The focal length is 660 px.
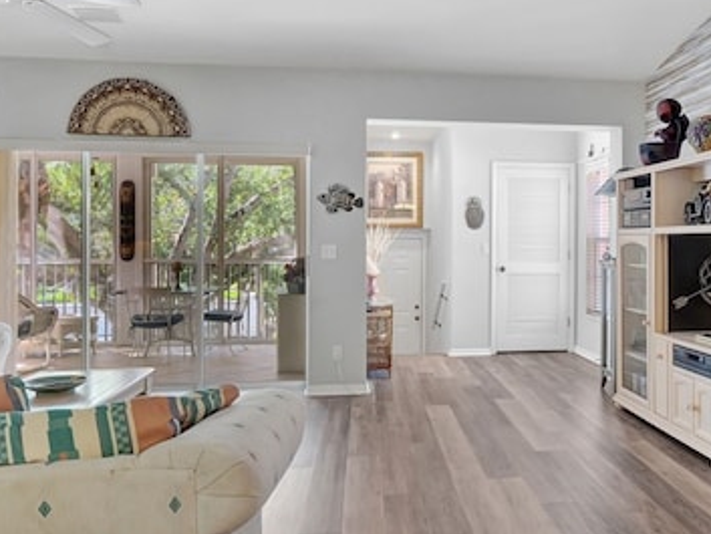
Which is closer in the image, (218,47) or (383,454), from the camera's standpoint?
(383,454)

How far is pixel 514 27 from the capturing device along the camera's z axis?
178 inches

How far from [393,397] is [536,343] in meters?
2.44

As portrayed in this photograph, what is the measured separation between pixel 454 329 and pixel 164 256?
123 inches

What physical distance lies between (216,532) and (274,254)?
13.0 feet

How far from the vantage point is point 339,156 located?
18.0 feet

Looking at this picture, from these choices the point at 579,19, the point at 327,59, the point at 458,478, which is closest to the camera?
the point at 458,478

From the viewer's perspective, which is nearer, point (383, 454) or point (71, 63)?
point (383, 454)

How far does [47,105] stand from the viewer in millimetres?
5516

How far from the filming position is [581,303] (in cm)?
687

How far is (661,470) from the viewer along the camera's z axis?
3433 millimetres

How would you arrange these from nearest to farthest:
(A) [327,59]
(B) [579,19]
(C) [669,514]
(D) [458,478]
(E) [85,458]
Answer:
(E) [85,458]
(C) [669,514]
(D) [458,478]
(B) [579,19]
(A) [327,59]

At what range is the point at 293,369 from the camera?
5.66 meters

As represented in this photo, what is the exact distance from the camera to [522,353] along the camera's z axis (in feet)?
23.0

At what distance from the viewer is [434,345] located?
25.0ft

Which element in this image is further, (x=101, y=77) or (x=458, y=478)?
(x=101, y=77)

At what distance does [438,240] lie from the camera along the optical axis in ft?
24.7

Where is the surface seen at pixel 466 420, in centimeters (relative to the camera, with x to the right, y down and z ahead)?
(78, 106, 456)

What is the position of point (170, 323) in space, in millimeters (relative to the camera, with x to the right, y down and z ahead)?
(-1439, 442, 5587)

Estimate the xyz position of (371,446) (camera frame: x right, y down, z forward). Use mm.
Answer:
(115, 1084, 4088)

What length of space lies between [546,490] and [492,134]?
4596mm

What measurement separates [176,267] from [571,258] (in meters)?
4.05

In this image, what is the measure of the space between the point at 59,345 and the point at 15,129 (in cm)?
170
